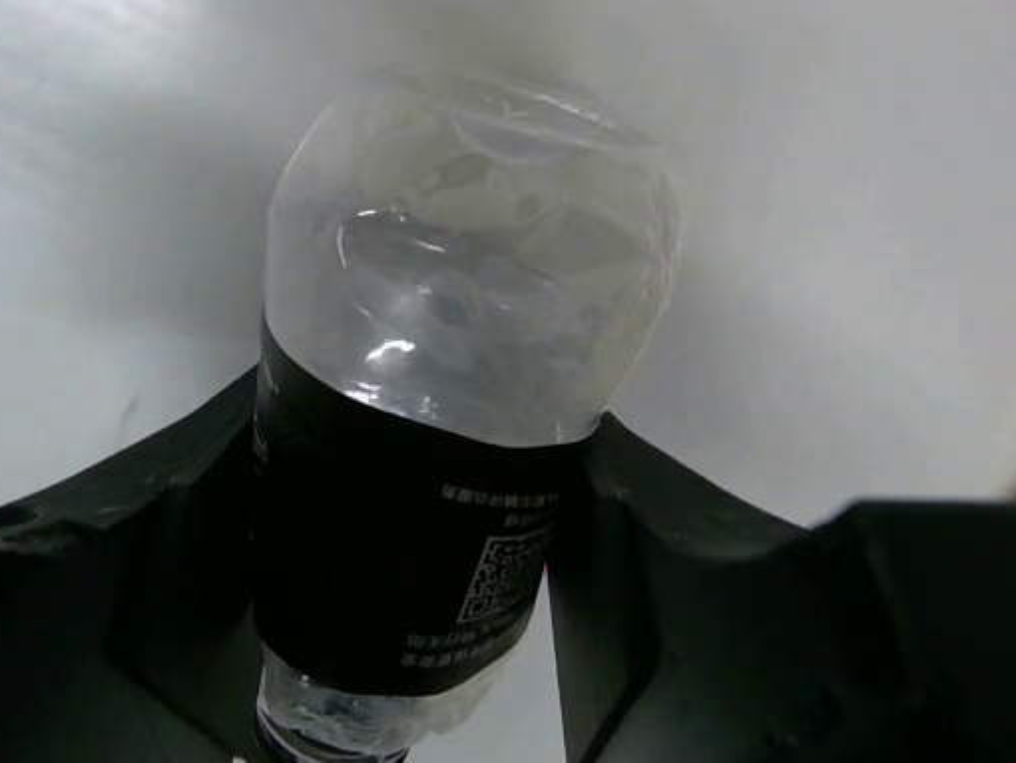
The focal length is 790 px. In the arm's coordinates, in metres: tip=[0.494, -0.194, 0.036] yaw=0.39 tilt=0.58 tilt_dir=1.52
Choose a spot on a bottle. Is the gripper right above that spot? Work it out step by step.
Bottle: pixel (441, 403)
Going straight down, the gripper lands at: (416, 379)
Gap right in the image ~ -0.008 m, ignoring height (the point only appears right of the landing spot because of the viewpoint)
Gap up in the image ~ 0.021 m, ignoring height (the point only appears below the landing spot because of the viewpoint)
Image right, in the arm's axes = (cos(yaw), sin(yaw)) = (cos(0.39), sin(0.39)) = (0.925, 0.380)
Image up, in the arm's axes = (-sin(yaw), cos(yaw)) = (-0.380, 0.925)
Move = gap right * image right + gap up * image up = -0.008 * (0.925, 0.380) + 0.021 * (-0.380, 0.925) = (-0.015, 0.016) m
New position = tip + move = (0.494, -0.194) + (-0.015, 0.016) = (0.479, -0.178) m
Length of the move = sqrt((-0.015)**2 + 0.016**2) = 0.022 m
Lined up (within 0.02 m)? 0.022 >= 0.02, so no
